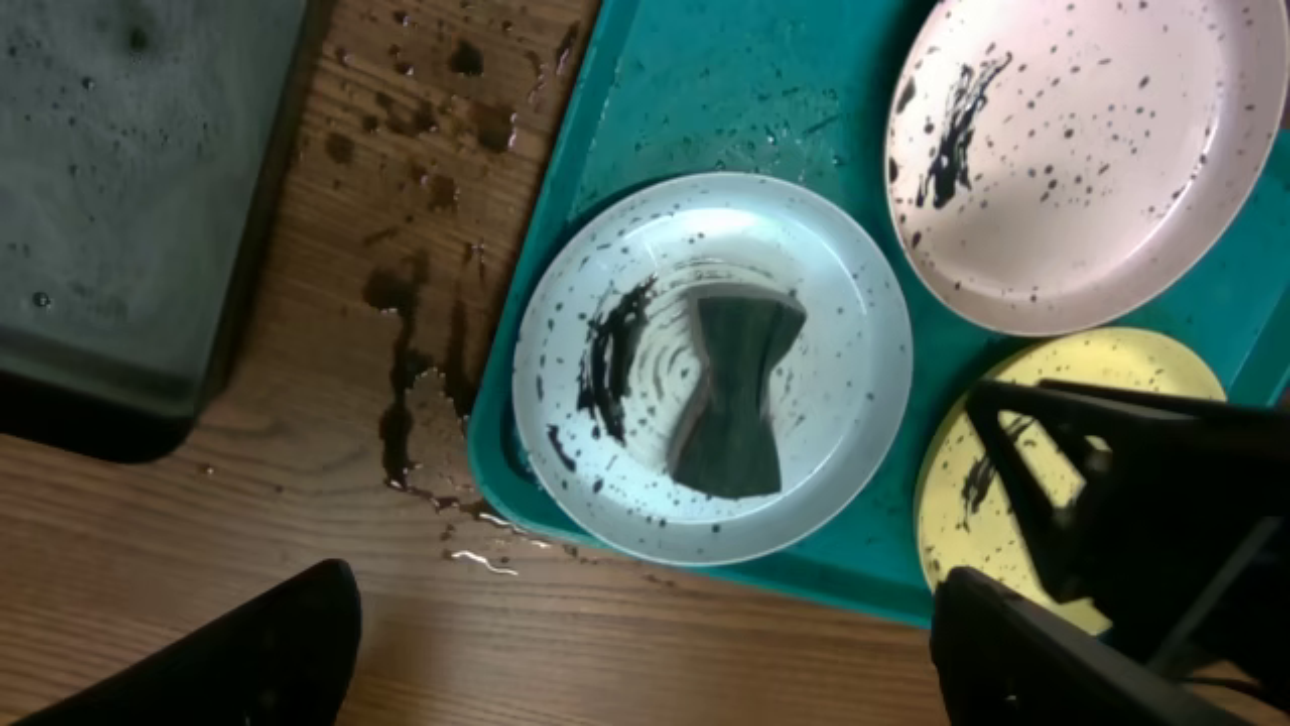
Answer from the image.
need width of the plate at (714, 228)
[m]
The plate at (714, 228) is approximately 0.186 m in width.
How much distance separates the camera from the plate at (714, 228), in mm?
The distance between the lens and the plate at (714, 228) is 296 mm.
